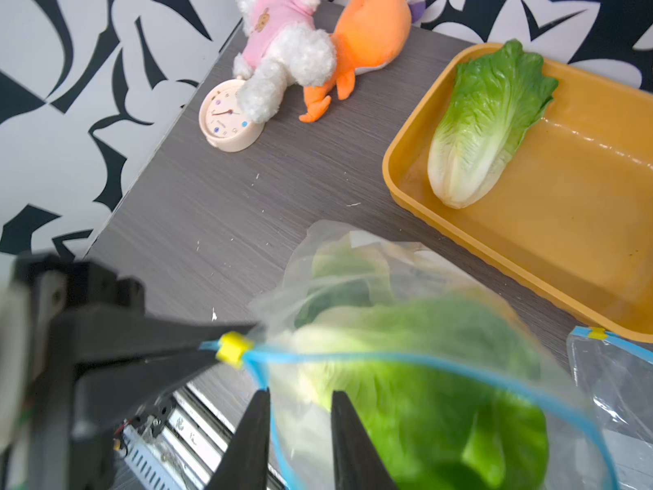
### Relative to the gripper, how far over to the left or right is the cabbage located at 503,90?
Options: right 0.223 metres | left 0.223 metres
right 0.223 metres

### Forward gap along the approach axis between gripper tips and the cabbage located at 503,90?
Options: 0.192 metres | 0.296 metres
0.296 metres

